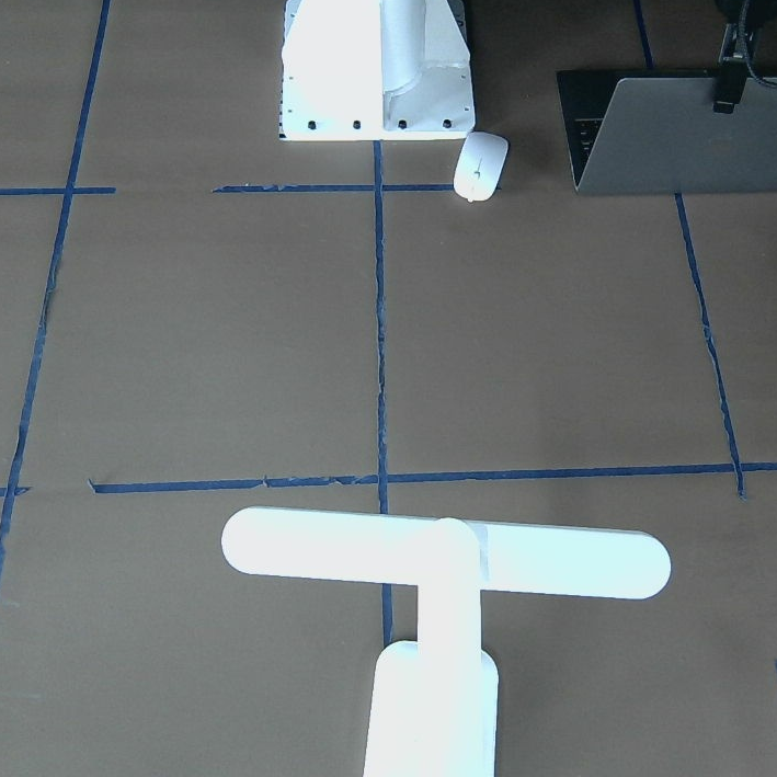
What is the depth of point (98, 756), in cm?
71.4
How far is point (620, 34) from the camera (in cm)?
113.1
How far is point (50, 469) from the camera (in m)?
0.822
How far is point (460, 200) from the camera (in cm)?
99.3
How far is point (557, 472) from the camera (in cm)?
84.7
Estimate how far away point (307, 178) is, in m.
1.003
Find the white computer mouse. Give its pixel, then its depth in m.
(480, 162), 0.992 m
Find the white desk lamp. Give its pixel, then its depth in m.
(433, 703), 0.423 m
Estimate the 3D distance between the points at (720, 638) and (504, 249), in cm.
51.6
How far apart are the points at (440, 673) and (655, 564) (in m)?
0.147
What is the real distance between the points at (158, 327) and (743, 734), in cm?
77.0
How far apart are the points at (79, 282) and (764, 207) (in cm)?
88.5
